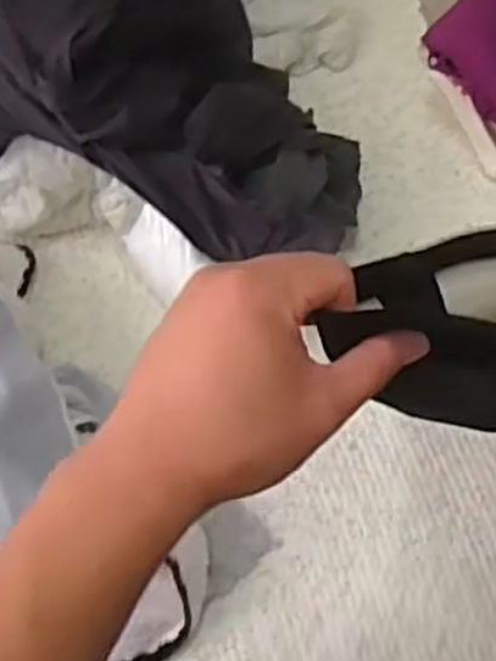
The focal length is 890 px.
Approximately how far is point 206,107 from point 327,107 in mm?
254

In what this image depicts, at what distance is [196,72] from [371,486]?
499mm

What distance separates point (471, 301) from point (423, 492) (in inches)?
22.61

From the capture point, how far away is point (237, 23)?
1.062 m

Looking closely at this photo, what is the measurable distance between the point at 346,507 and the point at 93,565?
64.5cm

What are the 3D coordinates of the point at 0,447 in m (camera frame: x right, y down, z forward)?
(-0.215, 0.099, 0.834)

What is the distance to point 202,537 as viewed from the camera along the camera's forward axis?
923mm

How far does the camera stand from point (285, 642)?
0.909 m

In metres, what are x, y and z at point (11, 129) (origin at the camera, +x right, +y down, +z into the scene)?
(-0.240, -0.207, 0.923)

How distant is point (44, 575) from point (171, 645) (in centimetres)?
63.2

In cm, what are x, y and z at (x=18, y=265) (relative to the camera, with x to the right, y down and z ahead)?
(-25.8, -7.7, 105.0)

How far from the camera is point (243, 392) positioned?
345mm

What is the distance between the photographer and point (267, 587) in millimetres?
929

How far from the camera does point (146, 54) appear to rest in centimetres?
94.4

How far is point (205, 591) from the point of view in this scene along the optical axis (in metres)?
0.923

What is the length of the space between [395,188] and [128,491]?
2.627ft

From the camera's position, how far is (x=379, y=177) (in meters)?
1.078

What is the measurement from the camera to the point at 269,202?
0.923 m
